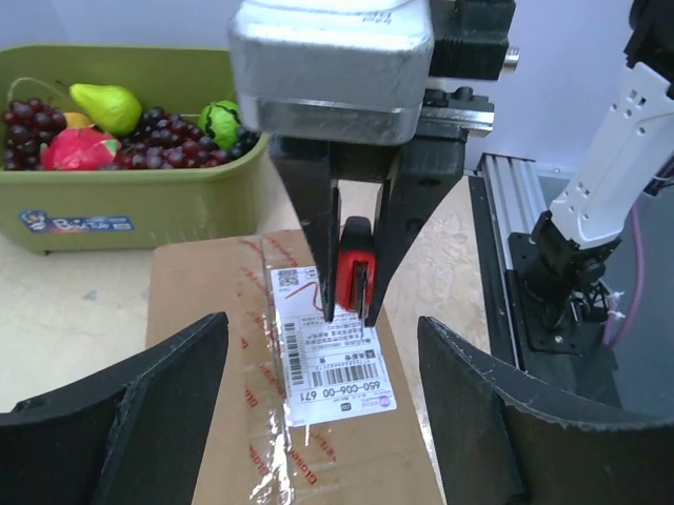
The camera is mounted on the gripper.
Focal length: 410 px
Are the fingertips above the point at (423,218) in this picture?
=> no
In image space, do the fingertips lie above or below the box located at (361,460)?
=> above
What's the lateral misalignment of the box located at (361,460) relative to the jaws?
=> right 20 mm
